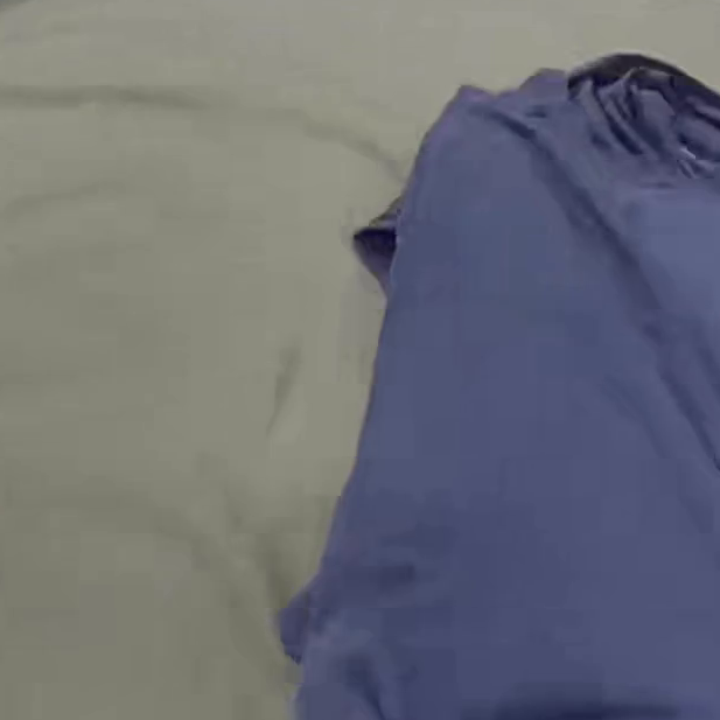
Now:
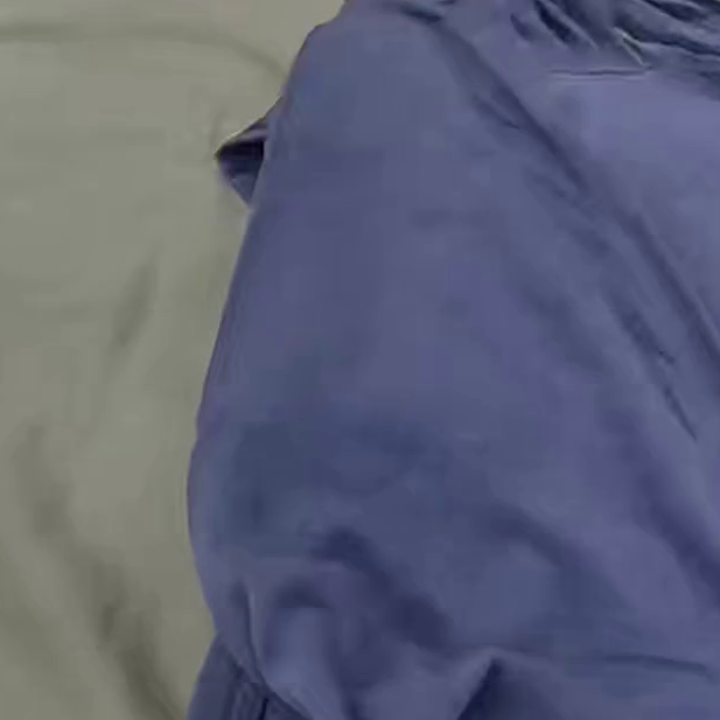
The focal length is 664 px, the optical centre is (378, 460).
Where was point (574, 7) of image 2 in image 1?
[643, 125]
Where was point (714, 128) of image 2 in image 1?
out of view
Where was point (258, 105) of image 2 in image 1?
[382, 196]
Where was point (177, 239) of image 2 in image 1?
[319, 314]
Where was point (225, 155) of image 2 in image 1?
[358, 240]
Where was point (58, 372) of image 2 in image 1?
[223, 411]
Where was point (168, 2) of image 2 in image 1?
[289, 91]
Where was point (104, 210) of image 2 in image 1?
[253, 281]
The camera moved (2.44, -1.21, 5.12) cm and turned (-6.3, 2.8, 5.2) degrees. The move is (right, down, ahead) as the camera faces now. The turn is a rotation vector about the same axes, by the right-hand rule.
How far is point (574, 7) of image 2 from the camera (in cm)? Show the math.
Same point in image 1: (643, 125)
Lens distortion: too large to triangulate
Depth by eye ≈ 31.4 cm
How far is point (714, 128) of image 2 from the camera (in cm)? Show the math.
Same point in image 1: out of view, so can't triangulate
Depth by eye ≈ 26.2 cm
